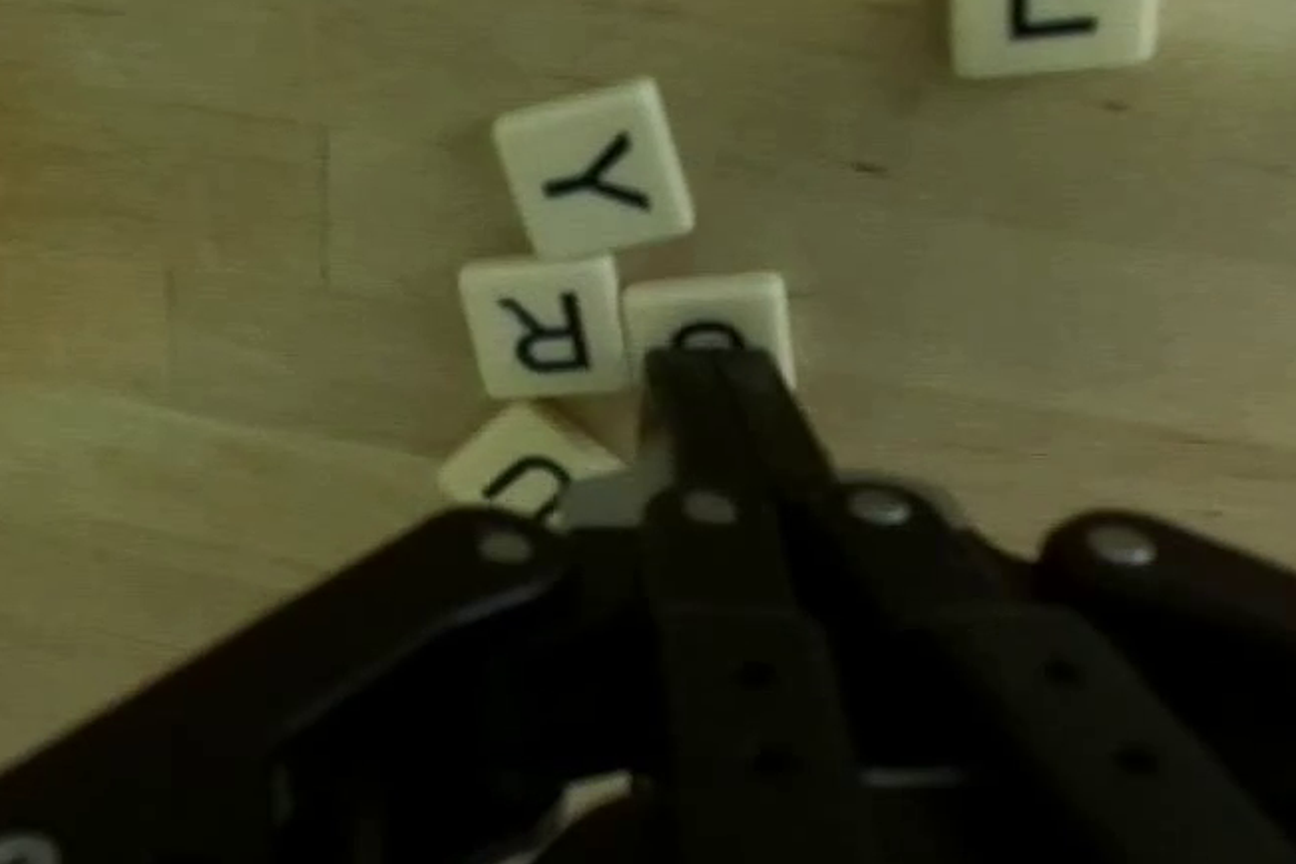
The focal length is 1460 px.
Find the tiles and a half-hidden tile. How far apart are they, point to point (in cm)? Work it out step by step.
Tiles: at (596, 168), depth ≈ 16.3 cm
Half-hidden tile: at (745, 303), depth ≈ 16.9 cm
Offset in the image plane ≈ 2.4 cm
Depth offset = 16.9 − 16.3 = 0.6 cm
Total distance = √(offset in the image plane² + depth offset²) = √(2.4² + 0.6²) = 2.5 cm
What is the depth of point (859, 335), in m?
0.172
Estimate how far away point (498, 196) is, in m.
0.172
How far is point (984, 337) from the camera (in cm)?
16.8
